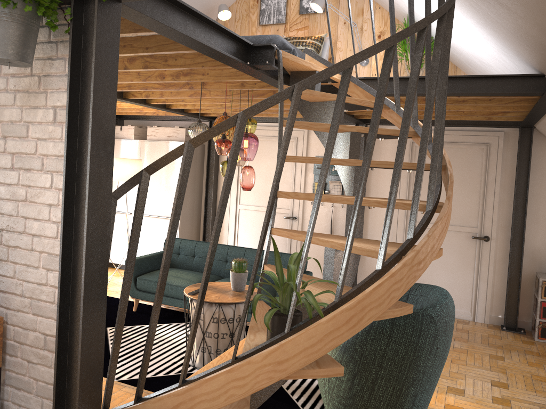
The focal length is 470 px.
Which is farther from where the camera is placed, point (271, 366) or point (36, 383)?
point (36, 383)

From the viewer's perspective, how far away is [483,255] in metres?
5.67

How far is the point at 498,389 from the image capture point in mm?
3905

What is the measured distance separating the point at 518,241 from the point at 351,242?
428 cm

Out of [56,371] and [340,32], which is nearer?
[56,371]

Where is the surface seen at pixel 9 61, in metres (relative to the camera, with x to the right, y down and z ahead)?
(-1.05, -0.49, 1.88)

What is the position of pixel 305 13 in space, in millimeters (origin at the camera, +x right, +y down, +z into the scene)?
(445, -2361, 6520)

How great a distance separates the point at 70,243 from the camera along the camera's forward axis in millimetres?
1943

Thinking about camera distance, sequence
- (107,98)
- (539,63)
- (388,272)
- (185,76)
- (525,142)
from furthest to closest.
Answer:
1. (525,142)
2. (185,76)
3. (539,63)
4. (388,272)
5. (107,98)

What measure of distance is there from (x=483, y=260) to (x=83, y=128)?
5121 millimetres

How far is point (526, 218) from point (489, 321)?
1.33m

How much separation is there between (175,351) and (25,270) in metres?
2.43

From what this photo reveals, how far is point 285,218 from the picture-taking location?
664 cm

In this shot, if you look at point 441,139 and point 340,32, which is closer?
point 441,139

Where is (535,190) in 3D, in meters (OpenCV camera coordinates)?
(3.04, 0.07, 5.48)

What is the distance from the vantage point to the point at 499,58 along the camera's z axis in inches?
155

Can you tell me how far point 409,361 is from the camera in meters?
2.83

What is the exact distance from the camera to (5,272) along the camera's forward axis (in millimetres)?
2174

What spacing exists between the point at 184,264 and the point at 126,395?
2.30 meters

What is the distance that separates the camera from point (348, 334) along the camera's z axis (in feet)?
6.50

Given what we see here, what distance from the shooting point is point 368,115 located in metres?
5.72

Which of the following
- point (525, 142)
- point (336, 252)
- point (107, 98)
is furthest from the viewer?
point (525, 142)

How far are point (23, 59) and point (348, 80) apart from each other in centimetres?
131
